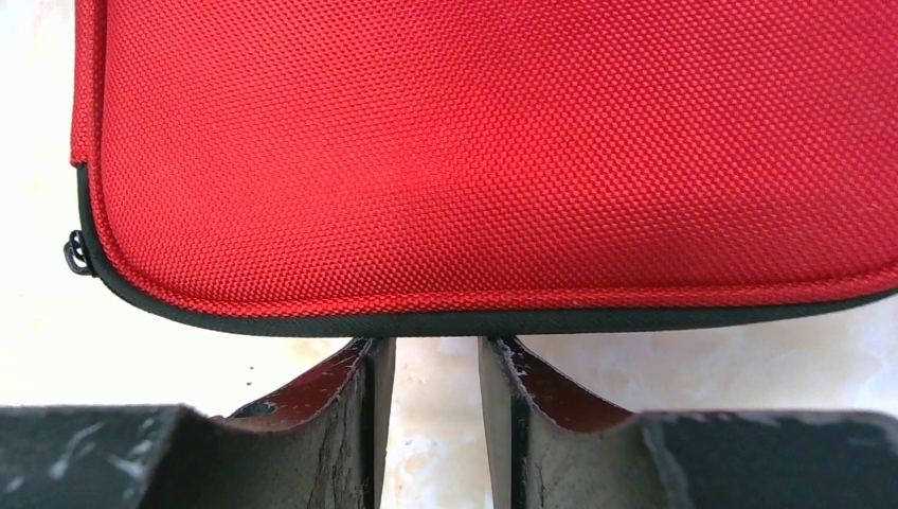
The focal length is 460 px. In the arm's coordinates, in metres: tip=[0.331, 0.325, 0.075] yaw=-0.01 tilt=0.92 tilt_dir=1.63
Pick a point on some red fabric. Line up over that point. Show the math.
Red fabric: pixel (369, 156)
Where the gripper would land: (437, 320)
Gap right in the picture ≈ -0.014 m
Gap up in the picture ≈ 0.046 m
Picture right, in the arm's axes = (cos(yaw), sin(yaw)) = (cos(-0.01), sin(-0.01)) = (1.000, -0.010)
Picture up, in the arm's axes = (-sin(yaw), cos(yaw)) = (0.010, 1.000)
Move = gap right × picture right + gap up × picture up = -0.014 × (1.000, -0.010) + 0.046 × (0.010, 1.000) = (-0.014, 0.046) m
Goal = tip + move = (0.331, 0.325) + (-0.014, 0.046) = (0.317, 0.371) m
Length of the move = √((-0.014)² + 0.046²) = 0.048 m
Lined up to begin with (within 0.02 m)? 0.048 ≥ 0.02, so no
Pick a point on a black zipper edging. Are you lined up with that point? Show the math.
Black zipper edging: pixel (634, 318)
Where the gripper would land: (437, 320)
Gap right in the picture ≈ 0.052 m
Gap up in the picture ≈ 0.005 m
Picture right, in the arm's axes = (cos(yaw), sin(yaw)) = (cos(-0.01), sin(-0.01)) = (1.000, -0.010)
Picture up, in the arm's axes = (-sin(yaw), cos(yaw)) = (0.010, 1.000)
Move = gap right × picture right + gap up × picture up = 0.052 × (1.000, -0.010) + 0.005 × (0.010, 1.000) = (0.052, 0.004) m
Goal = tip + move = (0.331, 0.325) + (0.052, 0.004) = (0.383, 0.329) m
Length of the move = √(0.052² + 0.004²) = 0.052 m
Lined up (within 0.02 m)? 0.052 ≥ 0.02, so no
